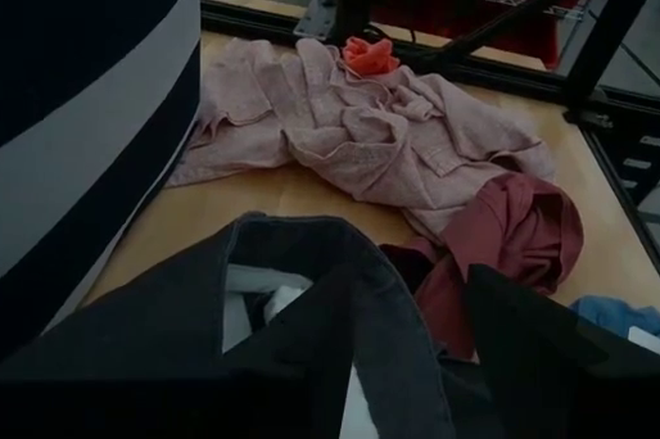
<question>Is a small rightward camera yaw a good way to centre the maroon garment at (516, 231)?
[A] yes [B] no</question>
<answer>[A]</answer>
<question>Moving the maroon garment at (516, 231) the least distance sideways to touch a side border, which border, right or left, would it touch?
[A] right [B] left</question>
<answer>[A]</answer>
